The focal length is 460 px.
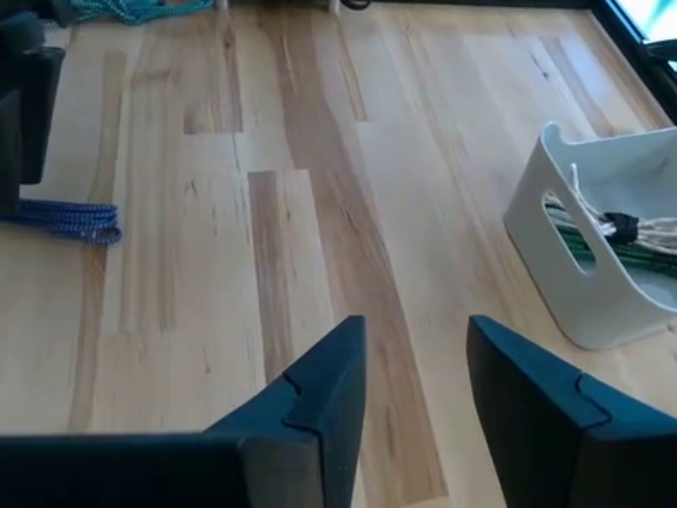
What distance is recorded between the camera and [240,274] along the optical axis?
0.296 meters

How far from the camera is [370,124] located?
0.378 m

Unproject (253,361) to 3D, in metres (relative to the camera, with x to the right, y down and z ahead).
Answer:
(-0.048, 0.062, 0.268)

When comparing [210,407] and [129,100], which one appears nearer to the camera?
[210,407]

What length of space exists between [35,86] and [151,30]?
0.200m

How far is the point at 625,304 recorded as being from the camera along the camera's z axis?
9.13 inches

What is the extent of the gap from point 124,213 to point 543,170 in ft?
0.890

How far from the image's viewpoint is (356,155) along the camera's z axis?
0.358 m

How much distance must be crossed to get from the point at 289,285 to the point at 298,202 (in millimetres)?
67

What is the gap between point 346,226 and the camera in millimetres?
322

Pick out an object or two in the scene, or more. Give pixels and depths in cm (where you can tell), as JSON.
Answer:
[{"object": "cable", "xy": [27, 213]}, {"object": "white bin", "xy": [653, 254], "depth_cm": 30.9}]

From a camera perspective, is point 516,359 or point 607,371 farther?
point 607,371

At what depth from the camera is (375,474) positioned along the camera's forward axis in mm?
242

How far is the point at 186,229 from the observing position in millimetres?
311

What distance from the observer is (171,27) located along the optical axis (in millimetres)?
418

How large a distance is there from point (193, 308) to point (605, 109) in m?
0.411

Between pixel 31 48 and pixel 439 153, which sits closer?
pixel 31 48

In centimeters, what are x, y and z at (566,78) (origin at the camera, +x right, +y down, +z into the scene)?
(23.0, -17.7, 43.9)
